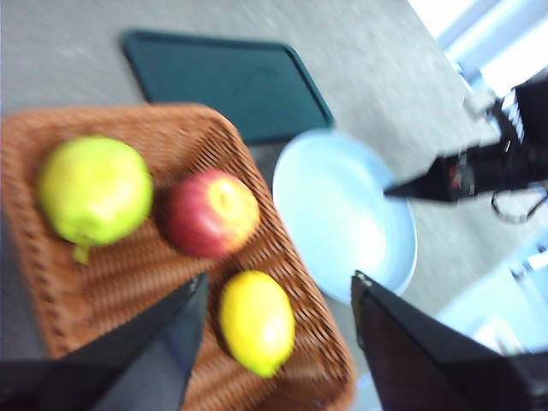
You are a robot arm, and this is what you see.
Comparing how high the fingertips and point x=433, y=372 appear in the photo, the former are higher.
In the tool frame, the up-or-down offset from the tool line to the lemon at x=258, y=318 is 114 millimetres down.
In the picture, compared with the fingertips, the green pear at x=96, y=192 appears higher.
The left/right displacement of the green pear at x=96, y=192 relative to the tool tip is 120 millimetres left.
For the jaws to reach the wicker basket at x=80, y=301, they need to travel 139 millimetres left, 86 millimetres down and 117 millimetres forward.
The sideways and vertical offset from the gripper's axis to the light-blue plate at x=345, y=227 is 82 millimetres right and 125 millimetres down.
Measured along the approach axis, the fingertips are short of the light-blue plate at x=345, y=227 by 334 millimetres.
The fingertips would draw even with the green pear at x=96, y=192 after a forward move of 128 millimetres.
